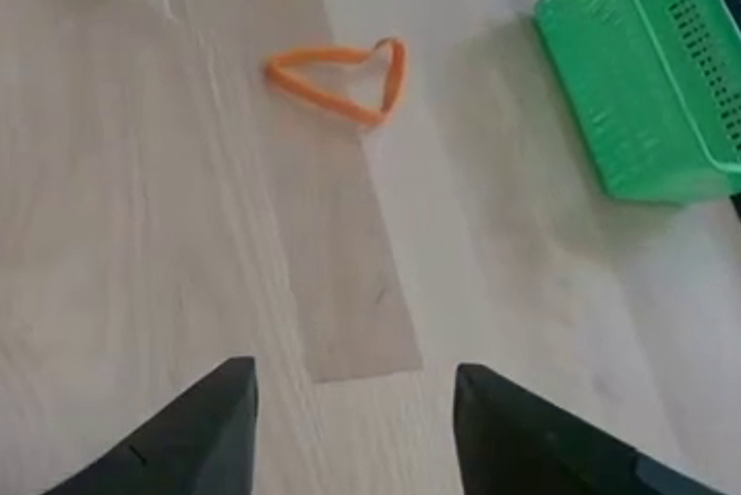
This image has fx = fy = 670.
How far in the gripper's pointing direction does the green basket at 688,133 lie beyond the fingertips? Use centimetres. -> 21.1 centimeters
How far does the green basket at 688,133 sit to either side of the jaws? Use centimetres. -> right: 16.7 centimeters
